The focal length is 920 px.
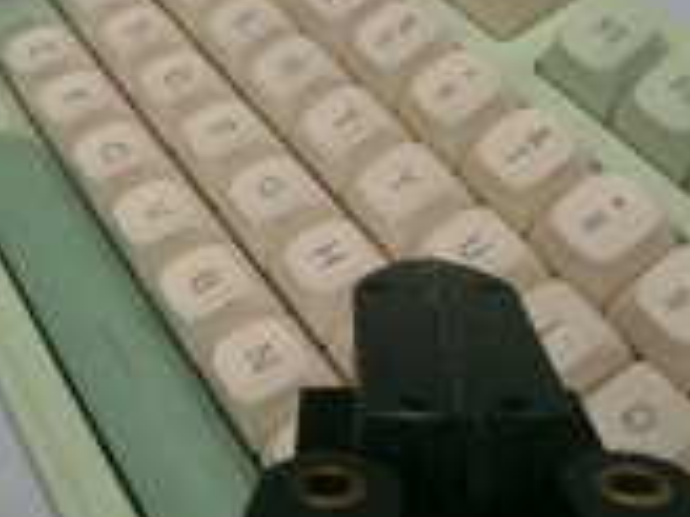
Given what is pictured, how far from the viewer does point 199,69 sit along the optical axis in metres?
0.183

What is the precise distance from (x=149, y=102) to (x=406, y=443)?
127 mm

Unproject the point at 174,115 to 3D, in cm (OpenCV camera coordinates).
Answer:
(-3.3, -2.8, 17.9)

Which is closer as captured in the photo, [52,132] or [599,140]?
[599,140]

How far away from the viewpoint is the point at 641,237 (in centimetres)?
14.0

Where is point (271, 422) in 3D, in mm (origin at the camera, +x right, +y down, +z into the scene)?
(-11, 25, 137)

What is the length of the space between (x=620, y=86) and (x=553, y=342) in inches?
2.03

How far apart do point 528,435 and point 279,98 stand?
115mm

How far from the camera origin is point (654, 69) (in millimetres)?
155

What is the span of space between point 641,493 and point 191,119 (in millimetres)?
127

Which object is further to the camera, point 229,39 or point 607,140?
point 229,39

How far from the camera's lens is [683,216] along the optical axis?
0.146 m

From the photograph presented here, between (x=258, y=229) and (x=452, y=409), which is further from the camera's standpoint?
(x=258, y=229)

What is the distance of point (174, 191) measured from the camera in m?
0.165

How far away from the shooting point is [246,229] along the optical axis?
160 millimetres

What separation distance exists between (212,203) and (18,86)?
0.056 meters

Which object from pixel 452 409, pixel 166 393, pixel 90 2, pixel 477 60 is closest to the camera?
pixel 452 409

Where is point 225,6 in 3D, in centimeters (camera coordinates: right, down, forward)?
(-2.5, -5.3, 19.3)

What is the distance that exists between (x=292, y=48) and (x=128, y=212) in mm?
47

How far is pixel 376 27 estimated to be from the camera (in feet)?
0.582

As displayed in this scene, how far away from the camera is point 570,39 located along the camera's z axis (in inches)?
6.46

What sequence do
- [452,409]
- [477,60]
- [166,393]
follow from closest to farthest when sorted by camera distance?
[452,409] < [166,393] < [477,60]

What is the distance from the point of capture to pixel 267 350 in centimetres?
14.3
